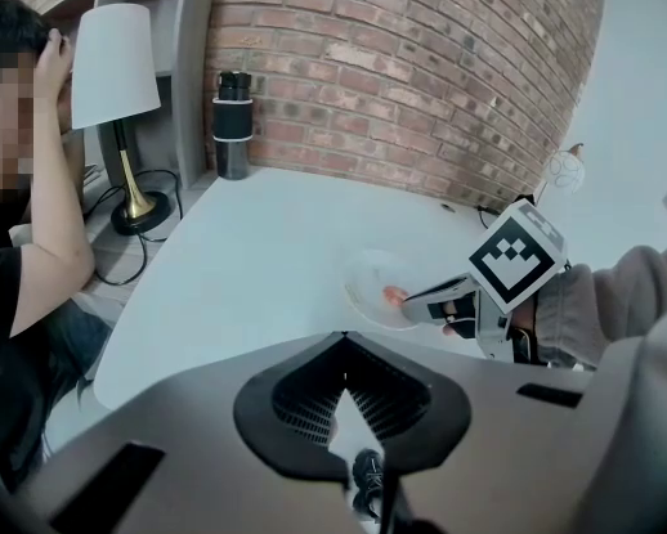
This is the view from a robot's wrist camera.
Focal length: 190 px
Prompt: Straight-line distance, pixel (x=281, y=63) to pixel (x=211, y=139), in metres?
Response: That's roughly 0.275 meters.

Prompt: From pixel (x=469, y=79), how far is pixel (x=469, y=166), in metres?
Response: About 0.299 meters.

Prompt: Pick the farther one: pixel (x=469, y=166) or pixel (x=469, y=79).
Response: I'd go with pixel (x=469, y=166).

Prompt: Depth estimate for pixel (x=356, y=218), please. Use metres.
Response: 0.421 meters from the camera.

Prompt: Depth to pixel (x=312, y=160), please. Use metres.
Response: 0.511 meters from the camera.

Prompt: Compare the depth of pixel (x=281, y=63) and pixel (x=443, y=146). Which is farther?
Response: Pixel (x=443, y=146) lies farther out.

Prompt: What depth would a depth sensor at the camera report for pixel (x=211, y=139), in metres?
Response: Somewhere near 0.421 meters.

